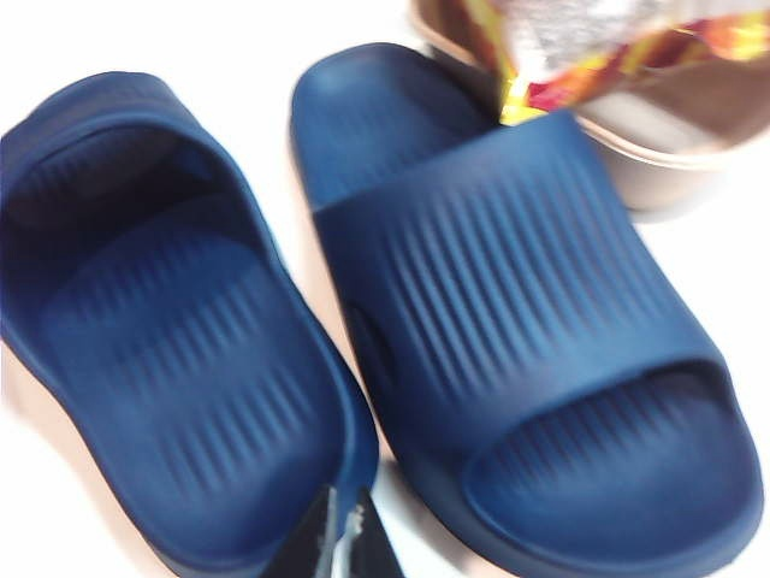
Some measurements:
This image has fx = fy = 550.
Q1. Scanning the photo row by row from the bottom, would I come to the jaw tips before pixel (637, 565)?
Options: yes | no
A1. no

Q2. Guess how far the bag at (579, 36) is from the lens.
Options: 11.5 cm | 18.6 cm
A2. 18.6 cm

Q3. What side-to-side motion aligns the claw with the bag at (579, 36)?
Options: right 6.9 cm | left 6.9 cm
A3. right 6.9 cm

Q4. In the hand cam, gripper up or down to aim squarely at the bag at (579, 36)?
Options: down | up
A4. up

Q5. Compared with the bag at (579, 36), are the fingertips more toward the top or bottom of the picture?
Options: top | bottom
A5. bottom

